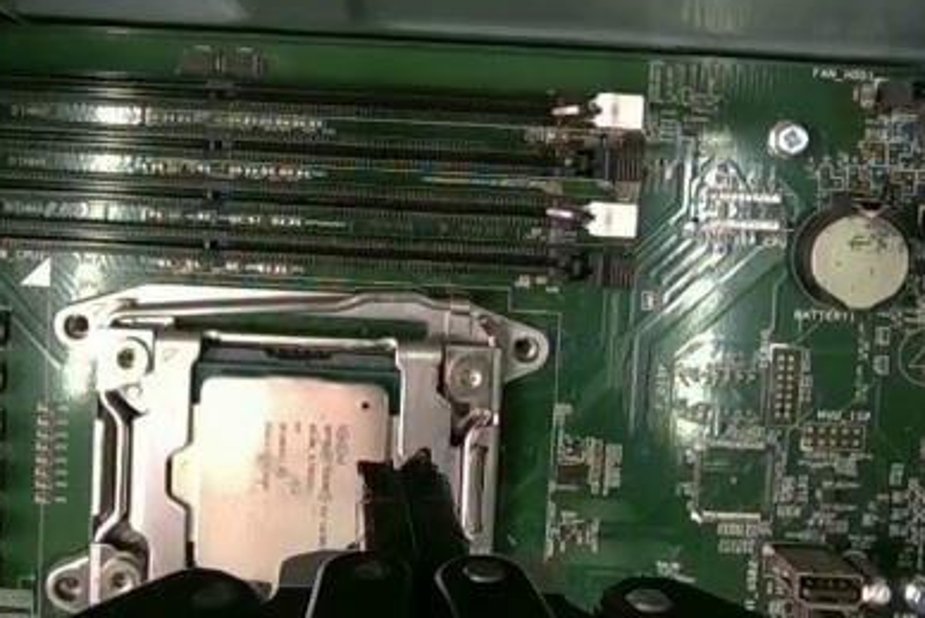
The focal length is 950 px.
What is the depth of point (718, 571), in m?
0.20
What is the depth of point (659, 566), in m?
0.20
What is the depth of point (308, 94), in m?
0.20
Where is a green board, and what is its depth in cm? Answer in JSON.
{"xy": [737, 375], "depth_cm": 19.7}
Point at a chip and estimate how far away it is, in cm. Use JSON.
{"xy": [284, 476], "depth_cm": 19.1}
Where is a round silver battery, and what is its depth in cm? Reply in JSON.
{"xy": [849, 258], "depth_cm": 19.0}
